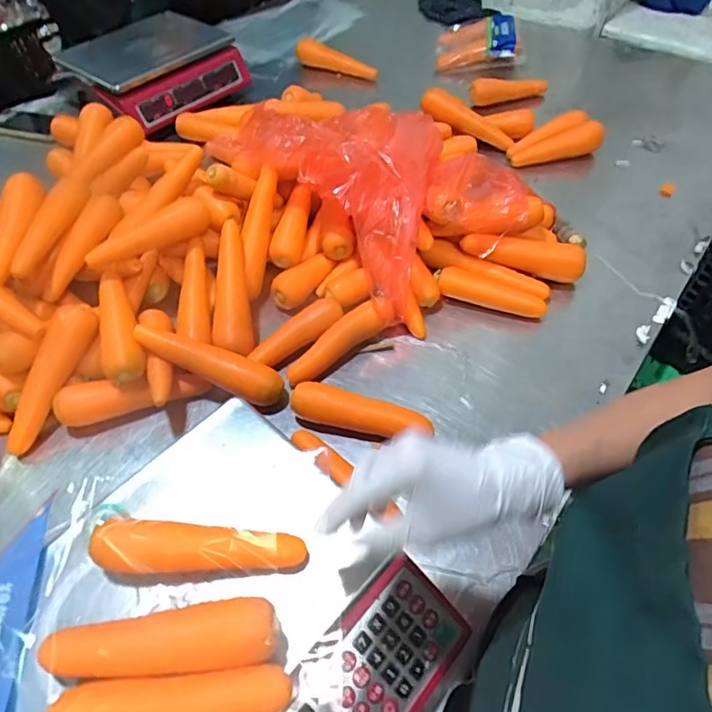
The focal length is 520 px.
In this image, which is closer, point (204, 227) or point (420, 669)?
point (420, 669)

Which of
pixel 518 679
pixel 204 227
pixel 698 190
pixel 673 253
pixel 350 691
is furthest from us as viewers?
pixel 698 190

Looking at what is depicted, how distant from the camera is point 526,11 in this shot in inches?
48.79

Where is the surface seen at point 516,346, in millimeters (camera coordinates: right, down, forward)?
(214, -13, 700)

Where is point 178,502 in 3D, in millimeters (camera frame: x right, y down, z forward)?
(-156, 129, 461)

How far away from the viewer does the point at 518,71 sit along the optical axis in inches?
43.66

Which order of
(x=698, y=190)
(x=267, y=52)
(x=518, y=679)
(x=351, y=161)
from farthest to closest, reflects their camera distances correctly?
(x=267, y=52), (x=698, y=190), (x=351, y=161), (x=518, y=679)

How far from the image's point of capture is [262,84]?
1.154 meters

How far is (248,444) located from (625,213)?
2.307 feet

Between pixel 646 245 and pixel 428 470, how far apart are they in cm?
64.8

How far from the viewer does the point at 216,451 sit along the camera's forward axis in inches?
19.14

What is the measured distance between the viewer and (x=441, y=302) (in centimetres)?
74.5

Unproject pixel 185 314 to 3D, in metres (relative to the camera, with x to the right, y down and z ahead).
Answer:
(-0.221, -0.053, 0.678)

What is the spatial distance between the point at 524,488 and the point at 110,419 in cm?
49.0

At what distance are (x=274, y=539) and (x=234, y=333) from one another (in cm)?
31.1

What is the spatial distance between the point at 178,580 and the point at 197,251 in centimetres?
43.7

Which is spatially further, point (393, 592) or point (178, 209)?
point (178, 209)

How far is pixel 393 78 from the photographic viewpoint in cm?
116.6

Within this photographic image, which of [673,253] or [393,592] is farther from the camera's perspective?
[673,253]

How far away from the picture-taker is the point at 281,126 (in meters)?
0.710

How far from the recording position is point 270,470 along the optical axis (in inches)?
19.17

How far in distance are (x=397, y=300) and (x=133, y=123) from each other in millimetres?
526

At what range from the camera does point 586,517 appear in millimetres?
326
